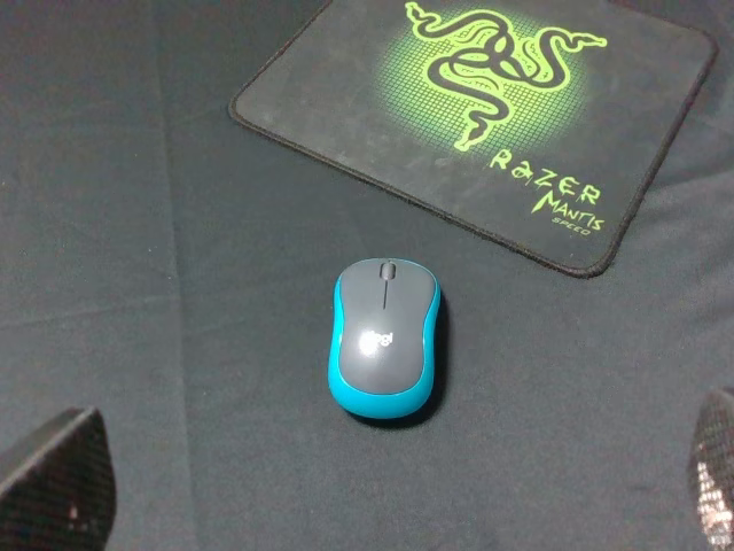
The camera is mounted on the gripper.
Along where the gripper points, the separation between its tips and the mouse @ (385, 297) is 0.22 meters.
